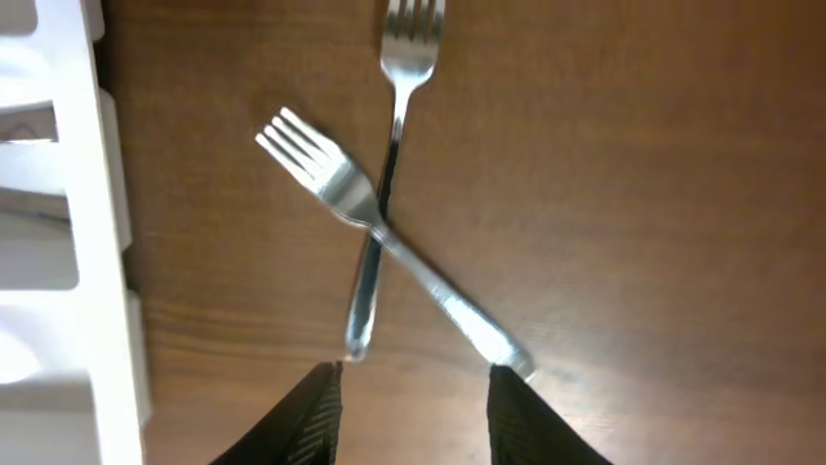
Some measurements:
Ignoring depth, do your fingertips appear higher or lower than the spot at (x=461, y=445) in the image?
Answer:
higher
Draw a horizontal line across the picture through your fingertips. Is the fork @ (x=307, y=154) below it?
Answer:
no
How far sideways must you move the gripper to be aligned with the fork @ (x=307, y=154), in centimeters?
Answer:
left by 5.2 cm
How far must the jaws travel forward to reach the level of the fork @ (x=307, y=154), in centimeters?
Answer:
approximately 13.7 cm
